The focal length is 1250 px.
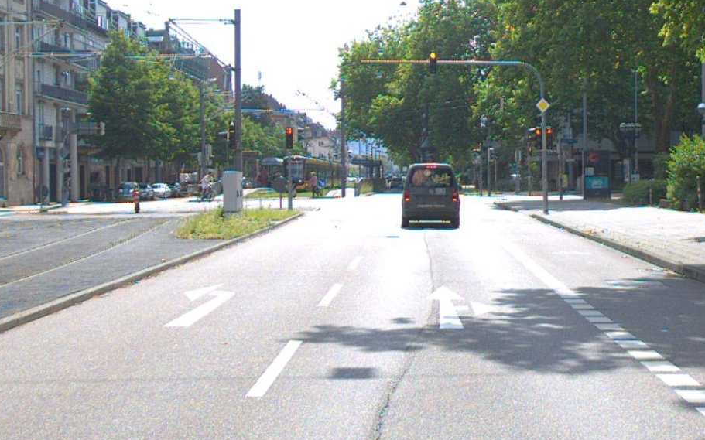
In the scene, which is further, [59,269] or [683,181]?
[683,181]

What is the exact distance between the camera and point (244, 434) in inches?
289

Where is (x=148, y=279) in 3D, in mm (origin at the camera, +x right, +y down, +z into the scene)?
(-2915, 813, 18486)

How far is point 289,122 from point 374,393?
4021 centimetres

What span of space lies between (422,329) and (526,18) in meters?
57.1

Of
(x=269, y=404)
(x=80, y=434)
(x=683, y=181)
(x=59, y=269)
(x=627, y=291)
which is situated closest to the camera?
(x=80, y=434)

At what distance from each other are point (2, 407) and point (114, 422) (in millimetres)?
1058

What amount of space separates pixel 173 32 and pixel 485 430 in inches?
1712

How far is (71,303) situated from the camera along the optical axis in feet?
48.0

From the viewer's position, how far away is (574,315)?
13.7 m

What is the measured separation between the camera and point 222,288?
17.0 metres

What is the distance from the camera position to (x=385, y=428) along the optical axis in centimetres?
754

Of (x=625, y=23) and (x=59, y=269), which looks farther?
(x=625, y=23)

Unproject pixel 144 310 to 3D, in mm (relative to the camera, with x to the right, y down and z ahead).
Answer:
(-2275, 949, 14189)

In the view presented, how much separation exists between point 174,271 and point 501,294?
619 centimetres

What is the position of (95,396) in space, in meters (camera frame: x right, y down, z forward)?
(-1.73, 1.14, 8.78)

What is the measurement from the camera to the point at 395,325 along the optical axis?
1279 cm

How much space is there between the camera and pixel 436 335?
39.5ft

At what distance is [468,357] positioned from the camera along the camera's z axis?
412 inches

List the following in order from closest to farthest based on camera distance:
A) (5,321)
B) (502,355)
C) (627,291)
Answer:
(502,355) < (5,321) < (627,291)

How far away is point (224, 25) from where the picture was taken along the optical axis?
49.3 metres

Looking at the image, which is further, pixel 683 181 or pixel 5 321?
pixel 683 181

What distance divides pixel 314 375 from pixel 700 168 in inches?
1351
